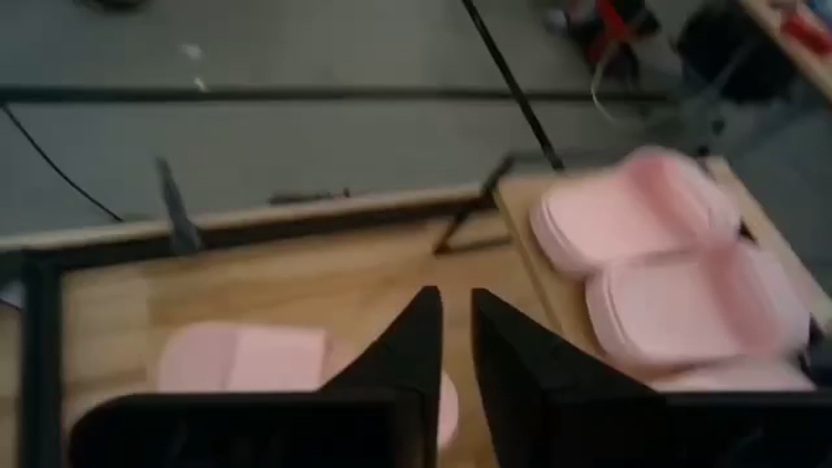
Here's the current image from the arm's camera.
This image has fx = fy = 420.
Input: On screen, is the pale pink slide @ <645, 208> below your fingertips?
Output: no
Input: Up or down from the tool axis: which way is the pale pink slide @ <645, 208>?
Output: down
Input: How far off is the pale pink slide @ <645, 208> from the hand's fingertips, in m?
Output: 0.344 m
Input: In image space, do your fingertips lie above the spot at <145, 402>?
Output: yes
